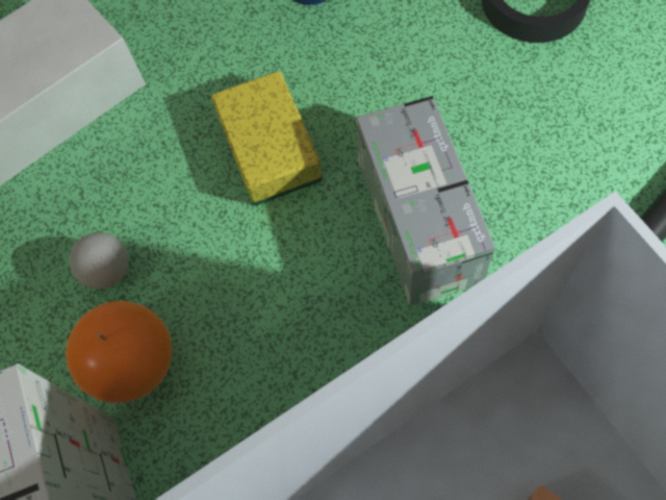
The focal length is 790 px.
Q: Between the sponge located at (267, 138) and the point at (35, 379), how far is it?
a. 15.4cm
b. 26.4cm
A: b
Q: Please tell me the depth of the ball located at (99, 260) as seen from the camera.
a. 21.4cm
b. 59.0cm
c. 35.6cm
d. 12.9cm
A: b
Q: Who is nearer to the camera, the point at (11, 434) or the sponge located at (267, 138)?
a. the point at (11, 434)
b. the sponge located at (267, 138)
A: a
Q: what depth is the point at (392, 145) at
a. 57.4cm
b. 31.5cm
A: a
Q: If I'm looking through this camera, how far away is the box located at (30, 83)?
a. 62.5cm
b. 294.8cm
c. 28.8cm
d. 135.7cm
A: a
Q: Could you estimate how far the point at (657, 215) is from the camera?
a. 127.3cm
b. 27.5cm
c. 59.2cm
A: c
